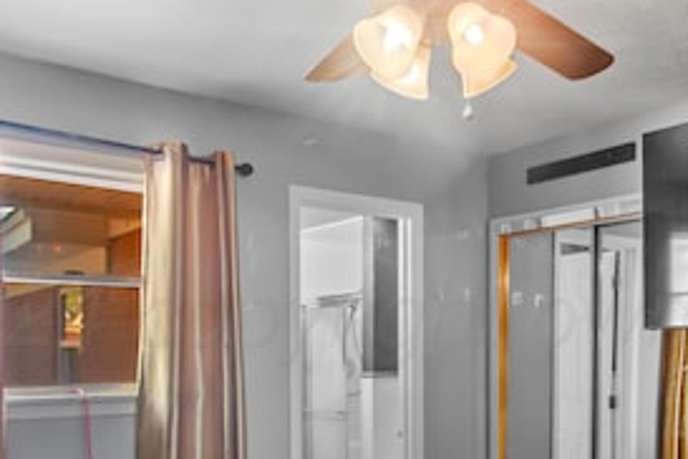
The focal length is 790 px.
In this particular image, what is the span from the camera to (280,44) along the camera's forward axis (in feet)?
9.49

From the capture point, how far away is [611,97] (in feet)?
10.5

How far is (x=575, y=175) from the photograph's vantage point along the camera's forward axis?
146 inches

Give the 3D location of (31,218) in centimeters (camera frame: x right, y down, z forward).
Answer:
(-117, -2, 331)

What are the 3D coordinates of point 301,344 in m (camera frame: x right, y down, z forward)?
(-0.18, 0.52, 3.57)

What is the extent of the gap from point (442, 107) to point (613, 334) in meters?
1.30

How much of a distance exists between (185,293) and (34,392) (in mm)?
654

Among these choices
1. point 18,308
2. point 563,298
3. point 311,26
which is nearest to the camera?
point 311,26

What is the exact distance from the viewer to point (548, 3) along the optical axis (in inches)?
95.4

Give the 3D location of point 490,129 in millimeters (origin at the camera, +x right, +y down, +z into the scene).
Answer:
(705, -469, 3763)

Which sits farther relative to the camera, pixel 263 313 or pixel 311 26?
pixel 263 313

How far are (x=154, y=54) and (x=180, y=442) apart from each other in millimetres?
1440

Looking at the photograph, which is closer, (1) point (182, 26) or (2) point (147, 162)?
(1) point (182, 26)

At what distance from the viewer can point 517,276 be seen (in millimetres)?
4023

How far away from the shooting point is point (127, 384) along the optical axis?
132 inches

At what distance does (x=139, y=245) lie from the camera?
346 centimetres

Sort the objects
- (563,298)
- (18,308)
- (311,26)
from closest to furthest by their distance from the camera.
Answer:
1. (311,26)
2. (18,308)
3. (563,298)

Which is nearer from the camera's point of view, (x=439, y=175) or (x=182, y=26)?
(x=182, y=26)

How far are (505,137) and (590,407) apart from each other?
138cm

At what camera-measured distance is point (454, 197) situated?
4.09 meters

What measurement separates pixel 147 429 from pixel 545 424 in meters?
1.93

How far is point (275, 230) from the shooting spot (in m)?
3.58

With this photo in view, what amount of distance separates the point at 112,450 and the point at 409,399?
1.37m
